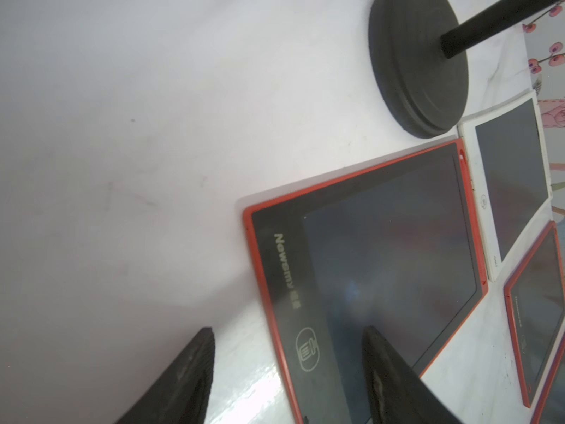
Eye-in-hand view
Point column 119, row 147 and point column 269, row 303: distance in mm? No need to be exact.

Roughly 83 millimetres.

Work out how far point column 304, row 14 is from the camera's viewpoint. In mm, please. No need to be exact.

I'd estimate 127 millimetres.

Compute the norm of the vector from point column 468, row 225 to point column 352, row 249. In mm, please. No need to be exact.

Close to 149 millimetres.

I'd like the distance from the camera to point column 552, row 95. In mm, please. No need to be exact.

381 millimetres, roughly.

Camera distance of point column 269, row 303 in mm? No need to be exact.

It's 110 millimetres away.

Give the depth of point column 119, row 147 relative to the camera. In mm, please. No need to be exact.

The camera is 85 millimetres from point column 119, row 147.

